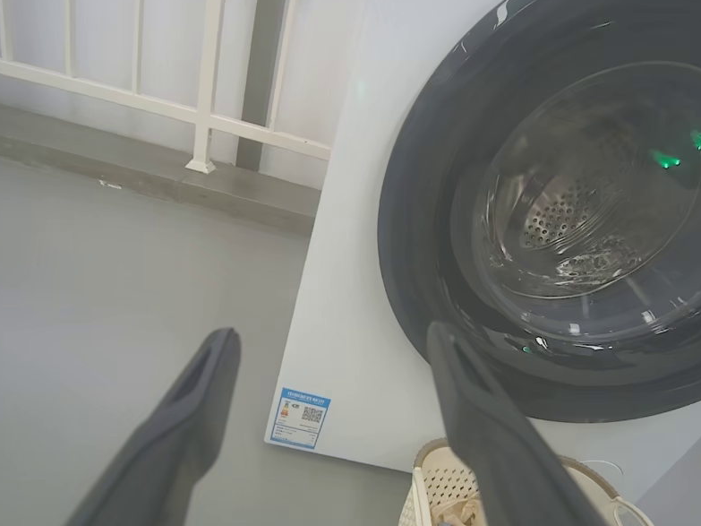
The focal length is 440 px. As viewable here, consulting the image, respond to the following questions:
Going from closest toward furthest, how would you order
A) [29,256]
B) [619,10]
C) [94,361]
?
1. [619,10]
2. [94,361]
3. [29,256]

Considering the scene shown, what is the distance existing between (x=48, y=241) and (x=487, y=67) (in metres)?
0.990

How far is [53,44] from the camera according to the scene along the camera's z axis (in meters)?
1.226

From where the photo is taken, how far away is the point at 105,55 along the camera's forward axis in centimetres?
124.6

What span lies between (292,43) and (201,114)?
32.4cm

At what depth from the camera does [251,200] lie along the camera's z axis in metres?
1.289

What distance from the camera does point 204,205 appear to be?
131.0 centimetres

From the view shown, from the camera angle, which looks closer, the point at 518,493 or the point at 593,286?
the point at 518,493

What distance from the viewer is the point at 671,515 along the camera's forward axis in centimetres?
74.4

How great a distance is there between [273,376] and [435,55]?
58.5 centimetres

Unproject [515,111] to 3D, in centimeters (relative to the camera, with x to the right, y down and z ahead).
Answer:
(15.1, -13.9, 41.4)

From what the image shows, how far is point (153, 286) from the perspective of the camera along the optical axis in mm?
928

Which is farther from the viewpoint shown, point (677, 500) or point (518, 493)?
point (677, 500)

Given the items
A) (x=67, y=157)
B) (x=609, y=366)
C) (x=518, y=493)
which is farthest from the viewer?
(x=67, y=157)

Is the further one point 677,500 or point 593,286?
point 677,500

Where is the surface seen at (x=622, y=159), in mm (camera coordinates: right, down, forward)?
(286, -109, 468)

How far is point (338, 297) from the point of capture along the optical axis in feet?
1.677

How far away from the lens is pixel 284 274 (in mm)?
1114

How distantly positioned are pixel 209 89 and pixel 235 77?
0.272ft

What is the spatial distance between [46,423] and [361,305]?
1.550 feet

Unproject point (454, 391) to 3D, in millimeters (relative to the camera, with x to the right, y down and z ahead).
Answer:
(20, 25, 84)

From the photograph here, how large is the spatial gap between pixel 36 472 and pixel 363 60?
61.2 centimetres

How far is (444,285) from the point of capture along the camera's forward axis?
47.7 cm
